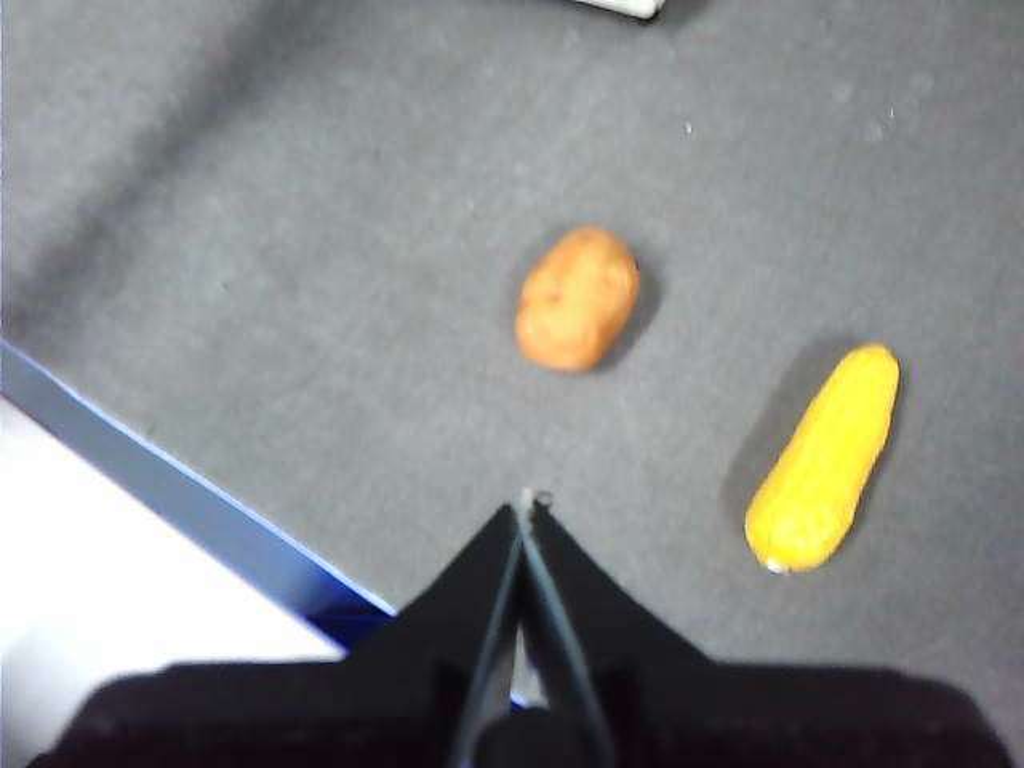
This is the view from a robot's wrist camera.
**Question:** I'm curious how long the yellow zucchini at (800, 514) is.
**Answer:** 0.133 metres

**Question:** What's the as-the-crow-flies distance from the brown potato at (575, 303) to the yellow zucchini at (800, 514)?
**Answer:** 0.160 metres

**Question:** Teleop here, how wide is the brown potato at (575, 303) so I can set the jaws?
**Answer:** 0.062 metres

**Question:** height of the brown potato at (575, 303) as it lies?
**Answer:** 0.056 metres

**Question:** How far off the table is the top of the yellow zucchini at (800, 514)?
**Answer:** 0.043 metres

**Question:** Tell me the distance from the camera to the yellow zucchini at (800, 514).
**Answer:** 0.351 metres

